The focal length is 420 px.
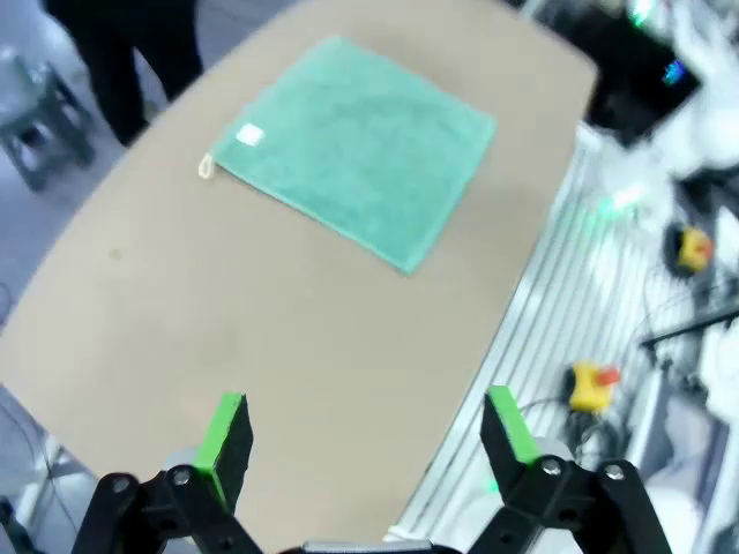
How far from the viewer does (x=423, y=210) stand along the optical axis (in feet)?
1.939

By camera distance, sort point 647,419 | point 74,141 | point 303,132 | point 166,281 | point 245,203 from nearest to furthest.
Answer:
point 166,281, point 245,203, point 303,132, point 647,419, point 74,141

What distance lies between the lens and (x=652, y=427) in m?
0.650

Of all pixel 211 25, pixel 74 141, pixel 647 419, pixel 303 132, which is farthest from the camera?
pixel 211 25

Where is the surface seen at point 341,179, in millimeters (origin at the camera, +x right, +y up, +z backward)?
(-39, 148, -581)

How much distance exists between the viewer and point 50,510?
1030 millimetres

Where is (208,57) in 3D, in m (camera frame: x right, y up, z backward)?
(-0.730, 1.033, -1.619)

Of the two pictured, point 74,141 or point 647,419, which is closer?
point 647,419

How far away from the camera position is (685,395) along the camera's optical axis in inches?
27.17

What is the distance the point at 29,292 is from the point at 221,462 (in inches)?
21.98

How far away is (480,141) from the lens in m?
0.652

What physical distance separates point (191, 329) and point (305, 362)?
0.150 meters

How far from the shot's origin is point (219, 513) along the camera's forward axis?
8.5 cm

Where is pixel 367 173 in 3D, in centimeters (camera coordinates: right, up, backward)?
(-0.2, 15.9, -59.2)

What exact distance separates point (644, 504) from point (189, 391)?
49.1 cm

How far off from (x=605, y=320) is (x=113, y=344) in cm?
86.2

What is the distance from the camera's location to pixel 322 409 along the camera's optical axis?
49.3 centimetres

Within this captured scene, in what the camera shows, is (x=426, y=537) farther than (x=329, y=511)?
Yes

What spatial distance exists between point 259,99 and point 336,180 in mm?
191

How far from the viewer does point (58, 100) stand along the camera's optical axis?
106.3 centimetres

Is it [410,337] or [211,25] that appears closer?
[410,337]

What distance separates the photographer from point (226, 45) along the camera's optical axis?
1.657m

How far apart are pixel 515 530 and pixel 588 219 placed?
88.8 cm
